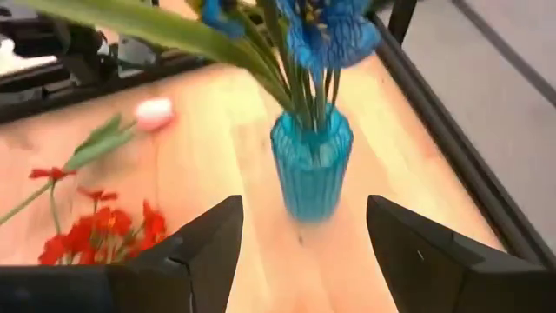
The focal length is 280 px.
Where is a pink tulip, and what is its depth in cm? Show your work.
Location: (153, 109)
Endpoints: (135, 118), (172, 110)
Span in the image = sqrt((172 - 135)**2 + (118 - 110)**2) = 38 px
True span ~ 4.4 cm
Distance from the camera = focal length * true span / span in the image = 280 * 4.4 / 38 = 32.4 cm
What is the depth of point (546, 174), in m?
1.098
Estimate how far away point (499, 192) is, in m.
0.247
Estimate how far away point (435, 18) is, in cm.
157.4
